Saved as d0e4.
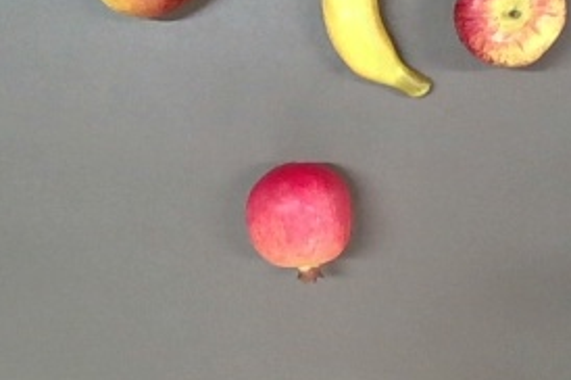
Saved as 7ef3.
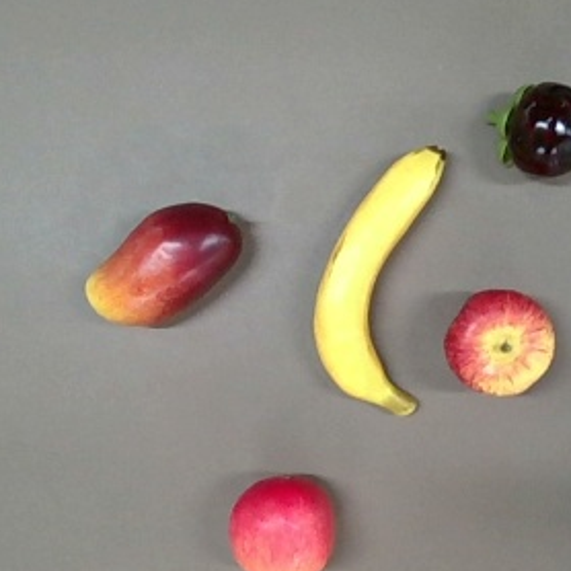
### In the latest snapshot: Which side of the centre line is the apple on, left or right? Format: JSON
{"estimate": "right"}

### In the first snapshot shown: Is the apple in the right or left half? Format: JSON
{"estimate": "right"}

